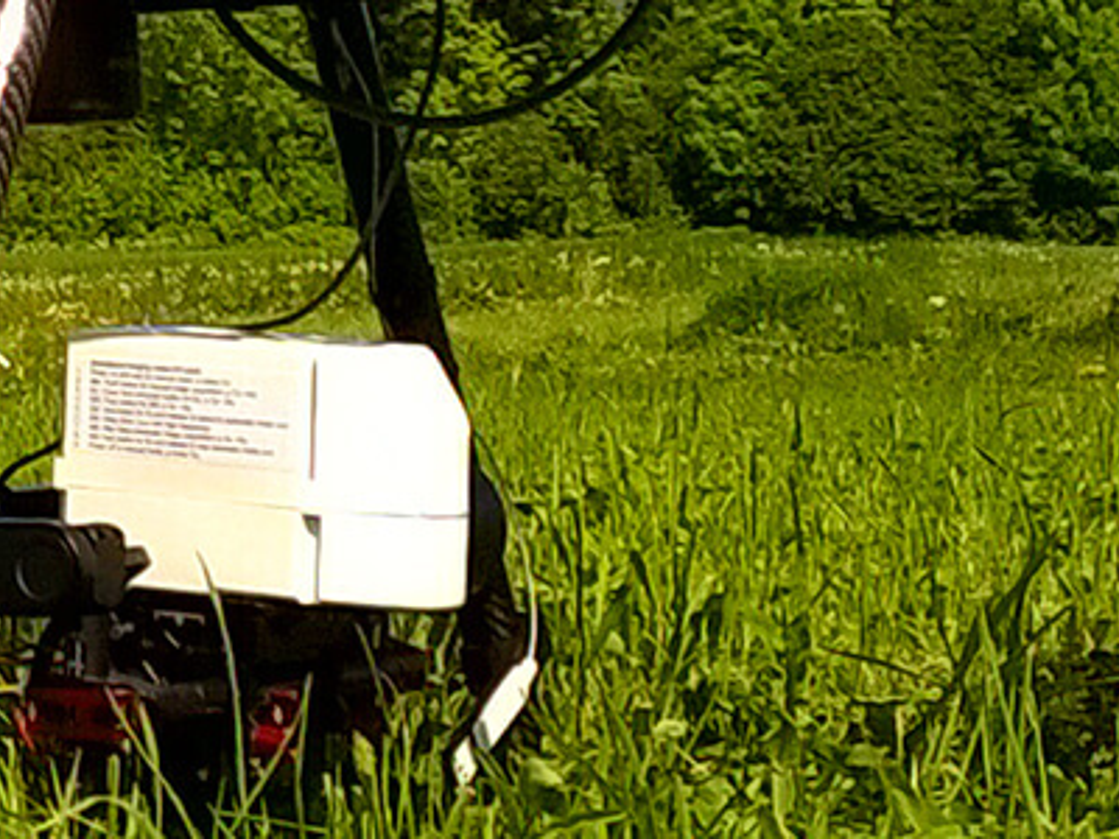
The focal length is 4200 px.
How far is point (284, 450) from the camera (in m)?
1.894
